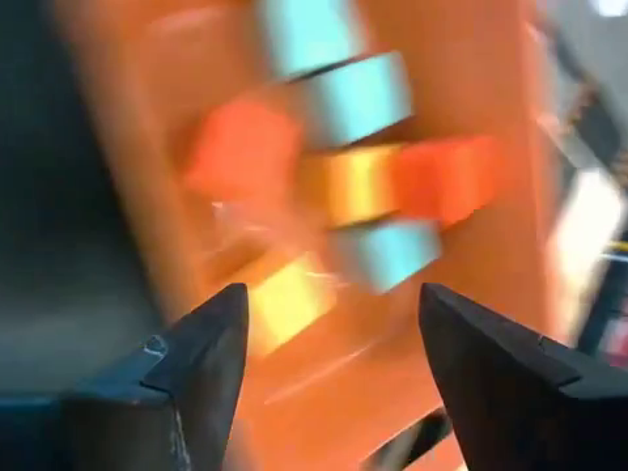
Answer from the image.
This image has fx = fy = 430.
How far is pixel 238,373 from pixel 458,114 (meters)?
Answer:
~0.149 m.
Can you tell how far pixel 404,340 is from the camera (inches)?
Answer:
~9.2 in.
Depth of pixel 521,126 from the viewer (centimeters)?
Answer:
~17.6 cm.
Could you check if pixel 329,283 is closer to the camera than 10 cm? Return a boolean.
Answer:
False
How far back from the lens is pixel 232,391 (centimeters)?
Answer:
~8.6 cm.
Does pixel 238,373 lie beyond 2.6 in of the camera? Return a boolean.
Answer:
True
